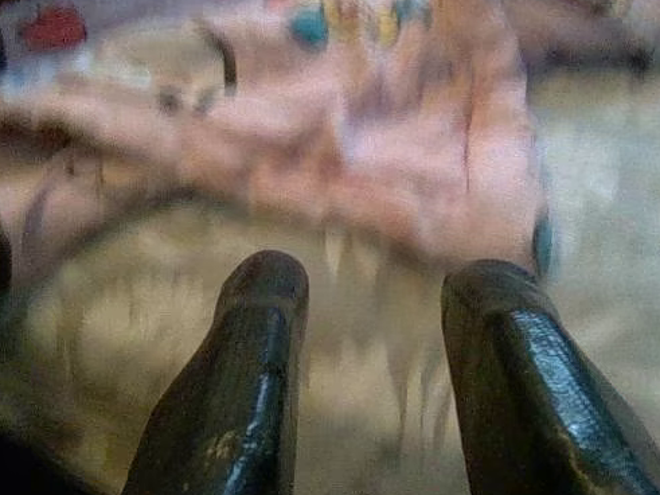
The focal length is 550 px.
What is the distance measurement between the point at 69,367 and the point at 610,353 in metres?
0.326

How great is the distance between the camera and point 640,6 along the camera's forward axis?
0.468 metres

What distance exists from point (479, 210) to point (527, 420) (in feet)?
0.860

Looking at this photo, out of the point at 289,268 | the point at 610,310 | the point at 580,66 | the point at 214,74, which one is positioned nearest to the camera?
the point at 289,268

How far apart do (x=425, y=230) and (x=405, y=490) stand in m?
0.147

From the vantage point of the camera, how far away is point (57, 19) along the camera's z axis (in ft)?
1.789

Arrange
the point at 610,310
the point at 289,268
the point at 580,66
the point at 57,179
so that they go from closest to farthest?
the point at 289,268 → the point at 610,310 → the point at 57,179 → the point at 580,66

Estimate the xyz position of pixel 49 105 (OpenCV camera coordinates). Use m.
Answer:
(-0.189, -0.095, 0.364)

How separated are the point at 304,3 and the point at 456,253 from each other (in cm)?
27.7

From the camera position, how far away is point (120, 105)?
36.8 cm

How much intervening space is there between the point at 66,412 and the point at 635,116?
0.503 metres

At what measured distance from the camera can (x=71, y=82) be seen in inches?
15.50

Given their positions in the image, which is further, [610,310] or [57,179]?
[57,179]

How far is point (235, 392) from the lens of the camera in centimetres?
6.1

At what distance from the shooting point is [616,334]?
28.3cm

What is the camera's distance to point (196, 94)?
0.391 metres

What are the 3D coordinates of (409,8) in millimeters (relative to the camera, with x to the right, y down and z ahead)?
(69, -208, 471)

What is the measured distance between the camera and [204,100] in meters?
0.385

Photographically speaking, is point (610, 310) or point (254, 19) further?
point (254, 19)

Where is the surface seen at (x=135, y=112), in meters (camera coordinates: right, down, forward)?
(-0.131, -0.091, 0.364)

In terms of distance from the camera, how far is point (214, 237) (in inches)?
13.64

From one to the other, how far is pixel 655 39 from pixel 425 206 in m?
0.322

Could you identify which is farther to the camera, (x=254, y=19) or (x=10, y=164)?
(x=254, y=19)
